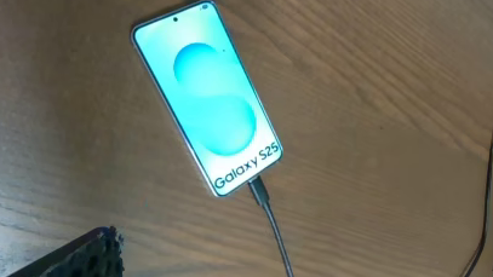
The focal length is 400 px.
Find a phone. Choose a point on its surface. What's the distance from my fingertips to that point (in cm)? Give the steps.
Where the fingertips would meet: at (301, 254), depth: about 9.5 cm
Phone: at (183, 42), depth: about 29.6 cm
Ahead = object depth - fingertip depth = 29.6 - 9.5 = 20.1 cm
Right of the fingertips: about -9.1 cm
Down from the fingertips: about -8.9 cm
Straight-line distance = sqrt(ahead^2 + right^2 + down^2) = sqrt(20.1^2 + (-9.1)^2 + (-8.9)^2) = 23.8 cm
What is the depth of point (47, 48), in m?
0.25
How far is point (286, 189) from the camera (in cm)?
36.0
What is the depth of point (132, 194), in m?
0.28
